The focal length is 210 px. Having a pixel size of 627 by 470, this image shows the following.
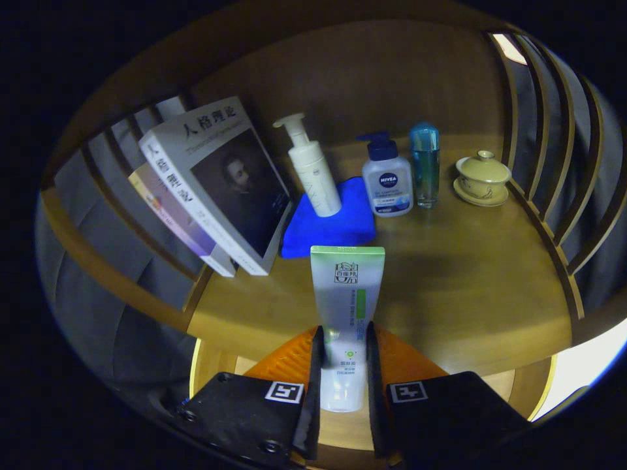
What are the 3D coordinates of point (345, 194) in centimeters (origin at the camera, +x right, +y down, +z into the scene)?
(5.3, -7.9, 35.5)

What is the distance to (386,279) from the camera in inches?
9.07

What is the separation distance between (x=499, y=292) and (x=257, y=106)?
18.18 inches

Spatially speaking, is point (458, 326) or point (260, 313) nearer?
point (458, 326)

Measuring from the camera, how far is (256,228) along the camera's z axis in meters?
0.289

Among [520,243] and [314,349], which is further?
[520,243]

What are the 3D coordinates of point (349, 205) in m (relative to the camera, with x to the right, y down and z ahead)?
(0.054, -0.051, 0.321)

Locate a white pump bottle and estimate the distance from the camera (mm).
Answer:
(313, 168), 271 mm

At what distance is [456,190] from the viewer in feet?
0.878

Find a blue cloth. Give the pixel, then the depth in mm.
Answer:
[332, 226], 297 mm

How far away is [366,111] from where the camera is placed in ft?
0.892

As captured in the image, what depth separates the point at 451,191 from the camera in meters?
0.291

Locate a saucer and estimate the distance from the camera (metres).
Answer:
(482, 202), 0.234 metres

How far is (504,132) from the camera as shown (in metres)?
0.199

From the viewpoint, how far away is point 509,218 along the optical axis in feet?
0.686

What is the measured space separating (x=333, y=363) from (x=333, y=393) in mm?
29

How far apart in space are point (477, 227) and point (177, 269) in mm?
454

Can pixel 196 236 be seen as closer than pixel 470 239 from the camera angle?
No

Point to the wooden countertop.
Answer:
(469,288)

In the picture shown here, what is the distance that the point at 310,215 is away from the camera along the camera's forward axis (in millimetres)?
336

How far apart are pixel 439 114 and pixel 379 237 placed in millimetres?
246

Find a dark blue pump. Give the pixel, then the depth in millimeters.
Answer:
(386, 180), 251 millimeters

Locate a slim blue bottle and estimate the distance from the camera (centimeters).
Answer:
[424, 164], 22.8 centimeters
